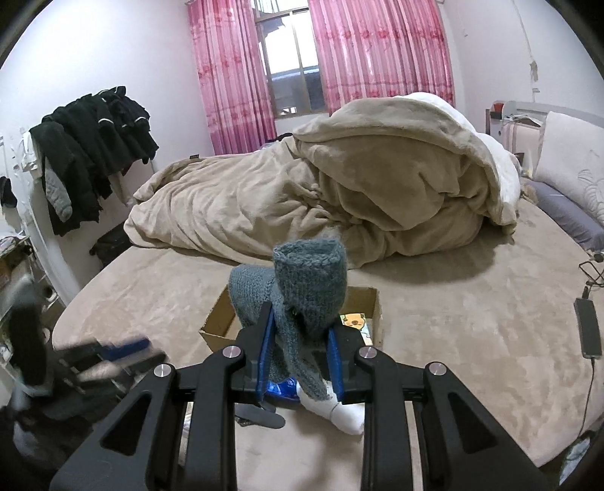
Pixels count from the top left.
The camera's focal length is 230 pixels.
Report the depth value at the spot at pixel column 210, row 317. Reply in plain English.
=> 33.2 cm from the camera.
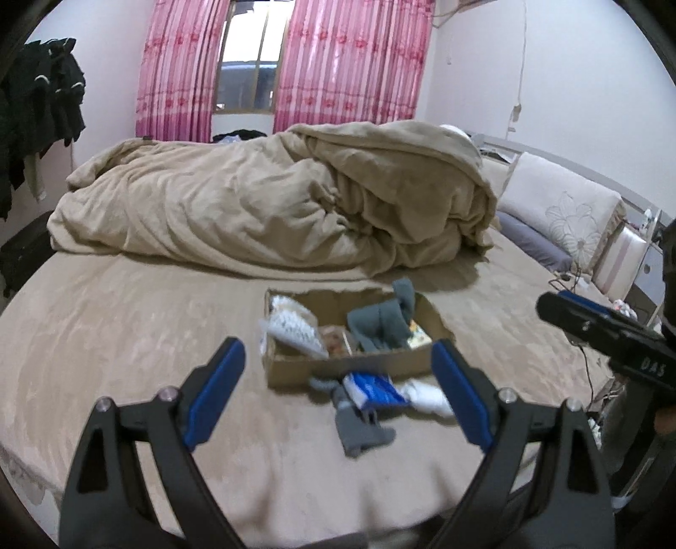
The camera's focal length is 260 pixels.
Report the depth value at the spot at pixel column 524, row 218. Reply in plain English.
=> 107.3 cm from the camera.
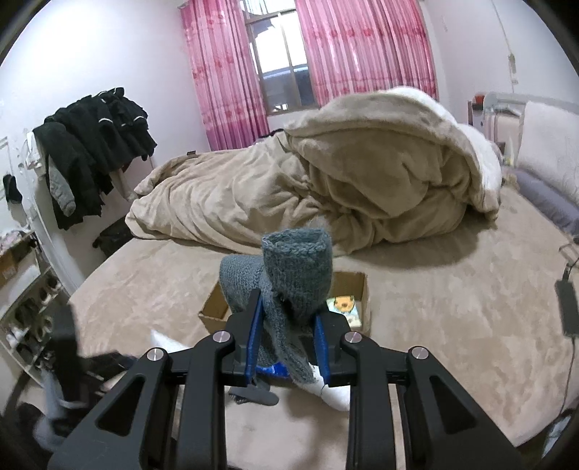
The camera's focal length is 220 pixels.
Report the depth value at the spot at pixel column 289, row 419. Reply in plain English.
=> 22.0 cm from the camera.
